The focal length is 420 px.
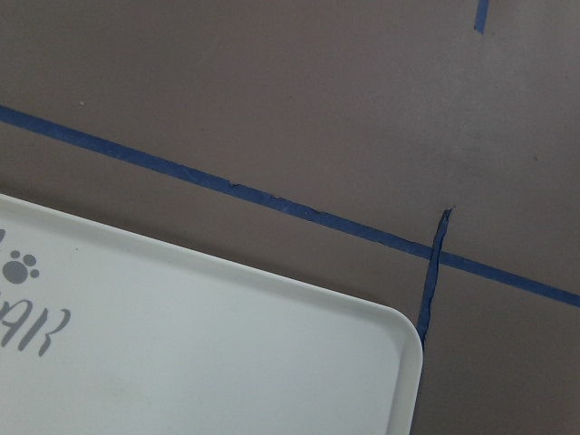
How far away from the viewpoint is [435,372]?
0.314 metres

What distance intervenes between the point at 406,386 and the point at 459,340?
0.058 metres

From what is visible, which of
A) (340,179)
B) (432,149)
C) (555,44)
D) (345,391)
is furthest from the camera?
(555,44)

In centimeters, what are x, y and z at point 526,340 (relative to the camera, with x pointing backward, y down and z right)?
(-33.9, 9.7, 19.1)

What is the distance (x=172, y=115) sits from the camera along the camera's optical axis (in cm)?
29.1

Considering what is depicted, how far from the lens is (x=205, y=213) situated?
0.287 metres

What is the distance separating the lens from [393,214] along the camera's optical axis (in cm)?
32.4

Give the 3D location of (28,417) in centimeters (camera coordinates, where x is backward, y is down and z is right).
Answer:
(-24.1, 11.4, -15.1)

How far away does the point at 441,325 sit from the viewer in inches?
12.63

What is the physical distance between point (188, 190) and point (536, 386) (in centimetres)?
31.0

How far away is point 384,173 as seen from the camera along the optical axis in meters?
0.326

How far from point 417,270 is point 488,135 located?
0.136 metres

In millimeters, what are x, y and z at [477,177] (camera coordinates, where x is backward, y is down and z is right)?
(-348, -35, 154)

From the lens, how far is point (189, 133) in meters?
0.292

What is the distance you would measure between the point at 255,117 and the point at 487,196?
0.200 meters

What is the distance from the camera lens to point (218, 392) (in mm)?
271

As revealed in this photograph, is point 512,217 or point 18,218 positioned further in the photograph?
point 512,217

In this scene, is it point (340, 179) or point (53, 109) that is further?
point (340, 179)

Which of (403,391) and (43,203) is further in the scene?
(403,391)

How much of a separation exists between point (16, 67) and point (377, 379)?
0.319 meters

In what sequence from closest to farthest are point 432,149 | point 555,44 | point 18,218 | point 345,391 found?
point 18,218 < point 345,391 < point 432,149 < point 555,44

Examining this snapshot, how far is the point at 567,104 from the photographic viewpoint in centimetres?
38.6
